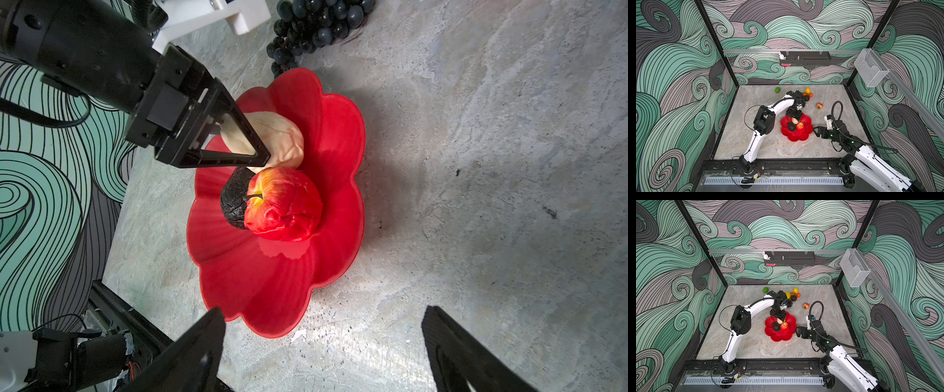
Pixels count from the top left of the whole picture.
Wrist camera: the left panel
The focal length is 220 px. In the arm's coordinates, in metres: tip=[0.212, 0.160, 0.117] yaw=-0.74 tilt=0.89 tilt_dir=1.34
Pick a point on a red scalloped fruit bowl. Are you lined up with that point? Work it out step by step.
Red scalloped fruit bowl: at (272, 289)
Going straight down, the gripper lands at: (390, 292)
Offset right in the picture ~ -0.113 m
Offset up in the picture ~ -0.003 m
Picture right, in the arm's axes = (cos(yaw), sin(yaw)) = (cos(-0.74), sin(-0.74)) = (0.738, -0.674)
Picture up, in the arm's axes = (-sin(yaw), cos(yaw)) = (0.674, 0.738)
Move = offset right * picture right + offset up * picture up = -0.113 * (0.738, -0.674) + (-0.003) * (0.674, 0.738) = (-0.085, 0.074) m
Target = tip + move = (0.212, 0.160) + (-0.085, 0.074) = (0.127, 0.234) m
Distance to move = sqrt((-0.085)**2 + 0.074**2) = 0.113 m
Lined up (within 0.02 m)? 0.113 >= 0.02, so no
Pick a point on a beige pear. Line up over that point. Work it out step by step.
Beige pear: at (282, 135)
Going straight down, the gripper lands at: (390, 292)
Offset right in the picture ~ -0.081 m
Offset up in the picture ~ 0.135 m
Picture right, in the arm's axes = (cos(yaw), sin(yaw)) = (cos(-0.74), sin(-0.74)) = (0.738, -0.674)
Picture up, in the arm's axes = (-sin(yaw), cos(yaw)) = (0.674, 0.738)
Move = offset right * picture right + offset up * picture up = -0.081 * (0.738, -0.674) + 0.135 * (0.674, 0.738) = (0.031, 0.154) m
Target = tip + move = (0.212, 0.160) + (0.031, 0.154) = (0.243, 0.314) m
Distance to move = sqrt(0.031**2 + 0.154**2) = 0.157 m
Already lined up (within 0.02 m)? 0.157 >= 0.02, so no
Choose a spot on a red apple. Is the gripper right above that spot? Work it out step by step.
Red apple: at (284, 206)
Going straight down, the gripper lands at: (390, 292)
Offset right in the picture ~ -0.071 m
Offset up in the picture ~ 0.065 m
Picture right, in the arm's axes = (cos(yaw), sin(yaw)) = (cos(-0.74), sin(-0.74)) = (0.738, -0.674)
Picture up, in the arm's axes = (-sin(yaw), cos(yaw)) = (0.674, 0.738)
Move = offset right * picture right + offset up * picture up = -0.071 * (0.738, -0.674) + 0.065 * (0.674, 0.738) = (-0.009, 0.096) m
Target = tip + move = (0.212, 0.160) + (-0.009, 0.096) = (0.203, 0.256) m
Distance to move = sqrt((-0.009)**2 + 0.096**2) = 0.096 m
Lined up (within 0.02 m)? 0.096 >= 0.02, so no
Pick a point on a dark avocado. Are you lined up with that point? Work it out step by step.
Dark avocado: at (234, 200)
Going straight down, the gripper lands at: (390, 292)
Offset right in the picture ~ -0.154 m
Offset up in the picture ~ 0.084 m
Picture right, in the arm's axes = (cos(yaw), sin(yaw)) = (cos(-0.74), sin(-0.74)) = (0.738, -0.674)
Picture up, in the arm's axes = (-sin(yaw), cos(yaw)) = (0.674, 0.738)
Move = offset right * picture right + offset up * picture up = -0.154 * (0.738, -0.674) + 0.084 * (0.674, 0.738) = (-0.057, 0.166) m
Target = tip + move = (0.212, 0.160) + (-0.057, 0.166) = (0.155, 0.326) m
Distance to move = sqrt((-0.057)**2 + 0.166**2) = 0.176 m
Lined up (within 0.02 m)? 0.176 >= 0.02, so no
